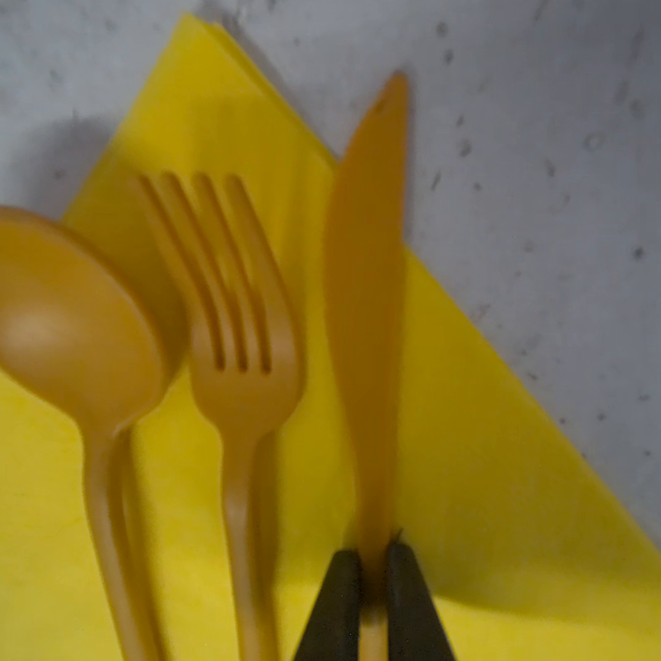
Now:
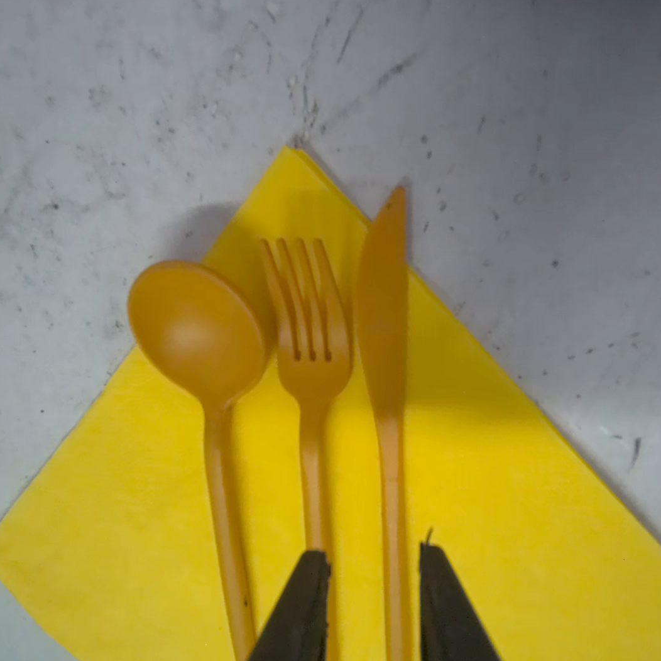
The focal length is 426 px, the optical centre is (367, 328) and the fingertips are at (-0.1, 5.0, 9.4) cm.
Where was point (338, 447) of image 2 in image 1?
[284, 496]
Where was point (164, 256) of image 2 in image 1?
out of view
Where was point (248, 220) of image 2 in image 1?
[133, 144]
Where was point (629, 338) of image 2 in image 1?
out of view
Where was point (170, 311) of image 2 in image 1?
[1, 284]
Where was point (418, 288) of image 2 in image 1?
[419, 277]
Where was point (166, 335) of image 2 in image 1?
[2, 320]
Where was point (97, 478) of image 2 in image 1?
out of view
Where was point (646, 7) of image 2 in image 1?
out of view
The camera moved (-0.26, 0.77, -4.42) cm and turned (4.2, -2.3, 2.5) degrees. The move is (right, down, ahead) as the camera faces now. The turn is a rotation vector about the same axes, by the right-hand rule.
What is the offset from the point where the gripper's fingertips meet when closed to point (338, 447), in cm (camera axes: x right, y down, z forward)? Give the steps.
Match in image 1: (284, 496)
Lens distortion: small
With the camera's turn undone = (284, 496) rotated by (-4.2, 2.3, -2.5) degrees = (307, 535)
Disparity in y = 535 - 447 = 88 px
Pixels from centre = 535 - 328 = 207 px
Depth = (focal length * move down - pixels from centre * move ahead) / disparity = (426 * 0.77 - 207 * (-4.42)) / 88 = (328.02 - (-914.94)) / 88 = 1242.96 / 88 = 14.1 cm
Right of the camera: about -0.9 cm
Down from the camera: about 3.7 cm
From the fingertips = (right, down, depth) - fingertips = (-0.9, 3.7, 14.1) - (-0.1, 5.0, 9.4) = (-0.8, -1.3, 4.7) cm
Between the fingers? no
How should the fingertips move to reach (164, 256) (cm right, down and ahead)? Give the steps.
Match in image 1: out of view, so can't triangulate
Depth by eye: about 13.4 cm
Right of the camera: about -6.4 cm
Down from the camera: about -2.1 cm
From the fingertips = (right, down, depth) - fingertips = (-6.4, -2.1, 13.4) - (-0.1, 5.0, 9.4) = (-6.3, -7.1, 4.0) cm
Between the fingers? no
